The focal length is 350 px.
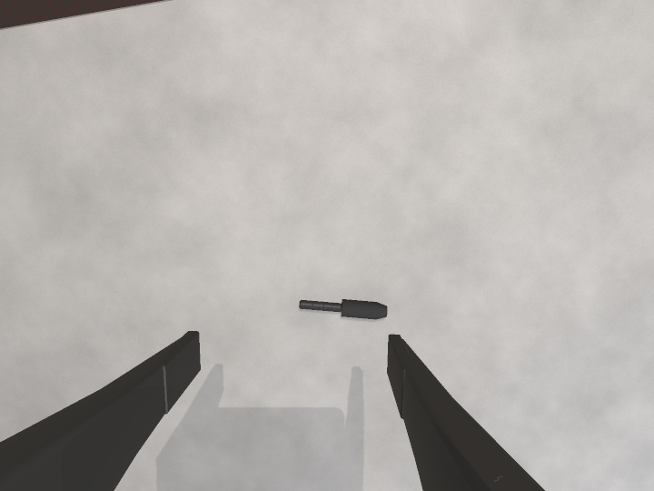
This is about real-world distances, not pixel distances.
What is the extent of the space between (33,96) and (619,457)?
1.632 ft

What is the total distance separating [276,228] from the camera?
0.809 ft

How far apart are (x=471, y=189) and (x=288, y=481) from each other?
261 mm

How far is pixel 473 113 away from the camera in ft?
0.77

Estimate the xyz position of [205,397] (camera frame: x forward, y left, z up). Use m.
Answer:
(0.266, 0.092, -0.115)

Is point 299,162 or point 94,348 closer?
point 299,162

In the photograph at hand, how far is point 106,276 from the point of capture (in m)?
0.25

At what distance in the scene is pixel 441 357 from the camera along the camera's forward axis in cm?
25.9

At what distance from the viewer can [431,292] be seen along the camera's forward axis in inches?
9.93

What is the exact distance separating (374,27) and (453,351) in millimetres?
229

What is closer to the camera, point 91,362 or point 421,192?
point 421,192

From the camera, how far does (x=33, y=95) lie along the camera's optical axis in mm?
235

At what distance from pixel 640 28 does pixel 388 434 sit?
32.6cm

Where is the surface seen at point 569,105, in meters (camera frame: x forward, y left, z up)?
(0.233, -0.160, 0.093)

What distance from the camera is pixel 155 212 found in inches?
9.67

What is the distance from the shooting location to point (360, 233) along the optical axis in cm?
24.6
